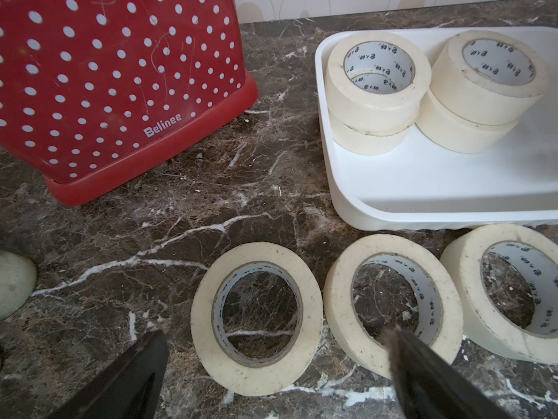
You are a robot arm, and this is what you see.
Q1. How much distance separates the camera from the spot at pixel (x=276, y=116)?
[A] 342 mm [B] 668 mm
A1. A

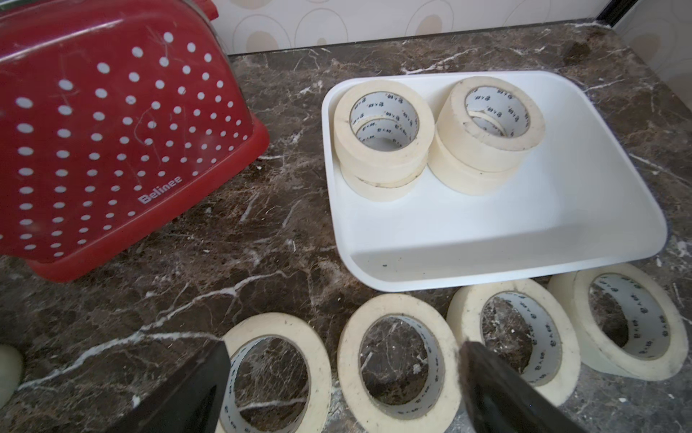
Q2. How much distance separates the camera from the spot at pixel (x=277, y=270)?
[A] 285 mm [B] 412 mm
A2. A

